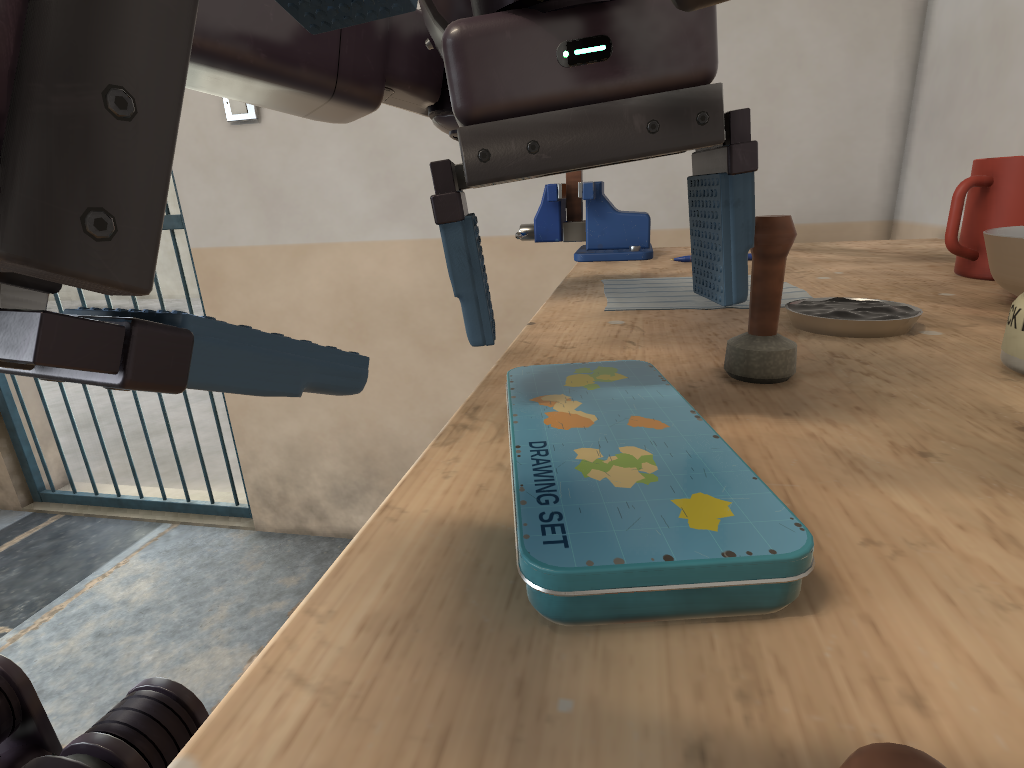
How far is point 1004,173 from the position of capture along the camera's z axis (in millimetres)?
549

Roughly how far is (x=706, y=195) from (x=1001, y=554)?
0.156 m

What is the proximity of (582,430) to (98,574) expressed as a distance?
77.37 inches

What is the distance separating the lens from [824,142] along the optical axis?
1.147 metres

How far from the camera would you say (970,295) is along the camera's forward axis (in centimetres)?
51.9

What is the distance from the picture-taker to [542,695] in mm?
129

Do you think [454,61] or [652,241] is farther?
[652,241]

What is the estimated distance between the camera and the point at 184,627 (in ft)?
4.629

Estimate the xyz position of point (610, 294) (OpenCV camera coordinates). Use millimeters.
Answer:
(109, -99, 615)

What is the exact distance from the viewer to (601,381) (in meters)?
0.273

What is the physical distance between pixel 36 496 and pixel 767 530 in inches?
104.08

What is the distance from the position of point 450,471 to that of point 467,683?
111mm

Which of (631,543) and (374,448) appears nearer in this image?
(631,543)

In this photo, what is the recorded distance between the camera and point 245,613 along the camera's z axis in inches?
57.02

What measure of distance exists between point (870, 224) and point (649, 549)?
131.7 centimetres

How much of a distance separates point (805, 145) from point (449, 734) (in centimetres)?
133.5

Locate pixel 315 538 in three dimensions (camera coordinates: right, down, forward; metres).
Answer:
(-0.620, 0.487, 1.759)

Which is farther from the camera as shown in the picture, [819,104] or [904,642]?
[819,104]

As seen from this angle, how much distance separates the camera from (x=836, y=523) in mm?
187

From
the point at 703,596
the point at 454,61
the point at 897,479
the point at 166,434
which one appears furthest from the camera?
the point at 166,434

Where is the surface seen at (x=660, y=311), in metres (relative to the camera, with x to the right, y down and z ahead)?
(0.139, -0.068, 0.524)

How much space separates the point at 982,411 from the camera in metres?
0.268

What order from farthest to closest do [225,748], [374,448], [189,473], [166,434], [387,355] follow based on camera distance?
[166,434]
[189,473]
[374,448]
[387,355]
[225,748]
